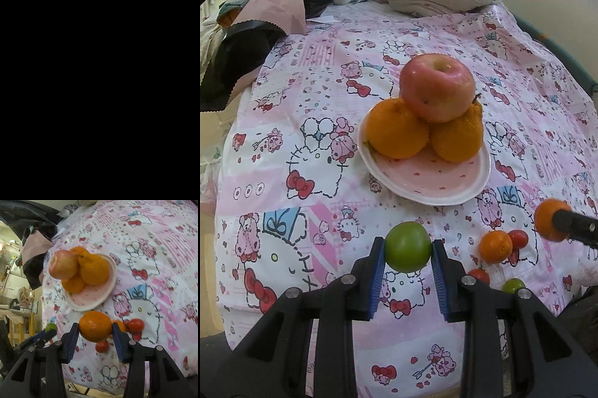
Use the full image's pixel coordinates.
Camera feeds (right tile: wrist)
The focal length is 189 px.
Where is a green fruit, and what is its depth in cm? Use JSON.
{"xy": [407, 246], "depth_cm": 10.8}
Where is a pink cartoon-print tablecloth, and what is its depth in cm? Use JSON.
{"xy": [333, 196], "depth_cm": 20.8}
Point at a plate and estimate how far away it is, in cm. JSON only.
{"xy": [467, 183], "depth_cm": 25.7}
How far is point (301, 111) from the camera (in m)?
0.243
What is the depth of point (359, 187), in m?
0.222
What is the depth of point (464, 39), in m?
0.524
